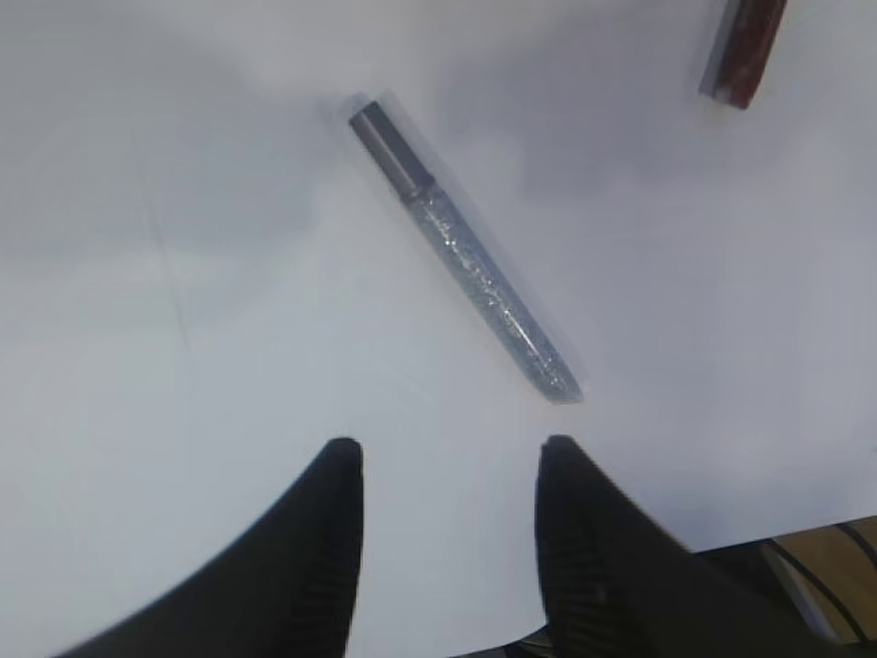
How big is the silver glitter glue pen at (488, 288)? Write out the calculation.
True span ≈ 12.8 cm
Opposite edges: (361, 111), (569, 402)
Span in the image = sqrt((569 - 361)^2 + (402 - 111)^2) = 358 px
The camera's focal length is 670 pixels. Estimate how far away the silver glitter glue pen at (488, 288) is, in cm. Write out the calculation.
Depth = focal length * true span / span in the image = 670 * 12.8 / 358 = 24.0 cm
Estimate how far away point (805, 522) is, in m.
0.298
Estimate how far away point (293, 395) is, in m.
0.244
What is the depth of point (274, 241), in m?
0.230
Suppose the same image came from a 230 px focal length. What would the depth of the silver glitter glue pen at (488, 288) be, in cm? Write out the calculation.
Depth = focal length * true span / span in the image = 230 * 12.8 / 358 = 8.2 cm
